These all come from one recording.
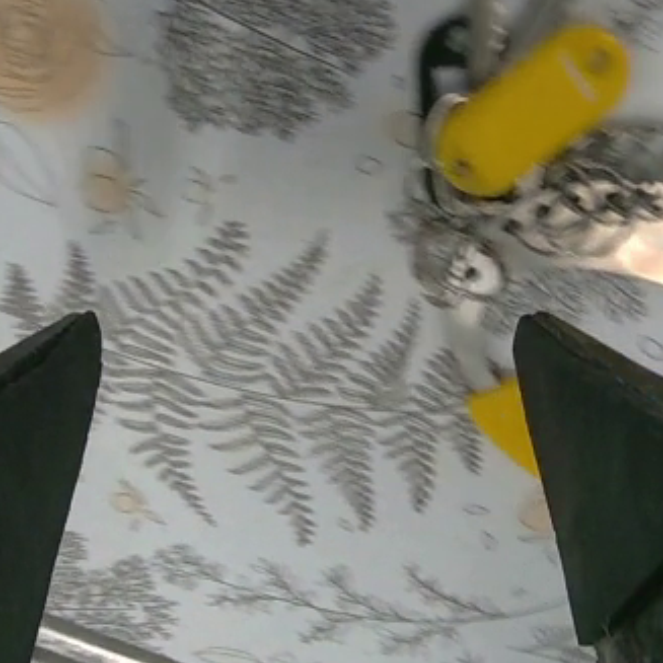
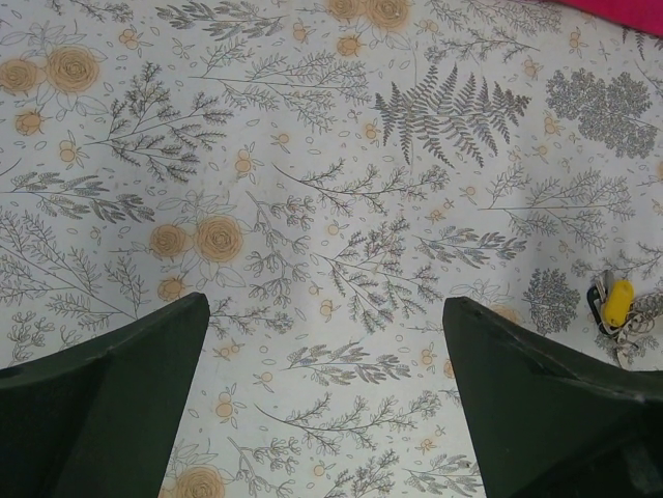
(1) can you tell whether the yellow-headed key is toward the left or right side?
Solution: Right
